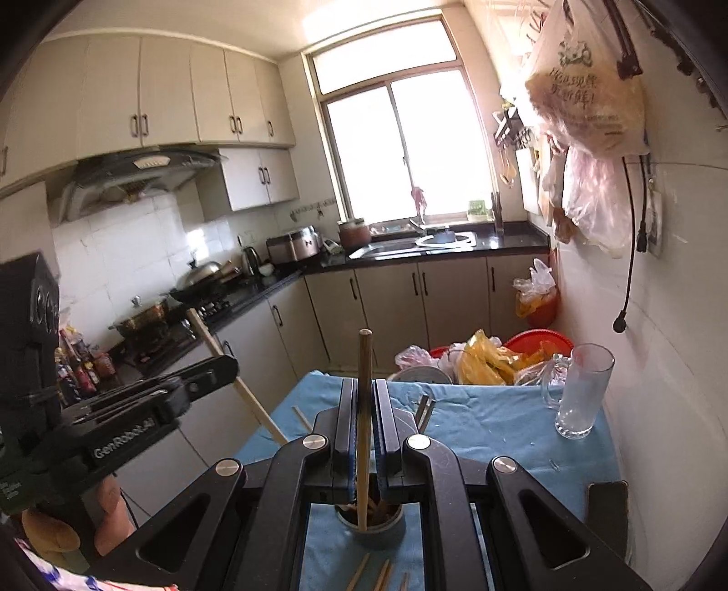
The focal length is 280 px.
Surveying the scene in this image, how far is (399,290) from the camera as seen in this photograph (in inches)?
60.46

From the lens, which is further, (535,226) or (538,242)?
(535,226)

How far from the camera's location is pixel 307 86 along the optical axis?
1618 mm

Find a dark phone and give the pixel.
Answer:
[608, 505]

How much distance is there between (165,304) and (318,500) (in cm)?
134.2

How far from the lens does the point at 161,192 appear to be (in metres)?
1.260

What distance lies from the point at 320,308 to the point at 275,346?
44.1cm

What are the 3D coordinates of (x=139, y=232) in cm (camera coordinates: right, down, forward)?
(-123.5, -46.3, 115.8)

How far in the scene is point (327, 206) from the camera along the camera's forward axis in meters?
2.042

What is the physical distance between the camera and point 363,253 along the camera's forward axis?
1707 millimetres

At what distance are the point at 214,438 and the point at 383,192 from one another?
6.315ft

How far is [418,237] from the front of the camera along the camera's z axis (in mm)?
1791

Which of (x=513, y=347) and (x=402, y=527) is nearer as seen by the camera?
(x=402, y=527)

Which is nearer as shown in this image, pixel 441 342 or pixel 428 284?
pixel 428 284

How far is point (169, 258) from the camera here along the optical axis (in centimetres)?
137.1

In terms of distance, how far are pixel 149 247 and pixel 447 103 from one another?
6.960 feet

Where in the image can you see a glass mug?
(583, 393)

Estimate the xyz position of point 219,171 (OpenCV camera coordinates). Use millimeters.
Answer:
(-849, -868, 1377)

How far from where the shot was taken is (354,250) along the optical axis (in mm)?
1891
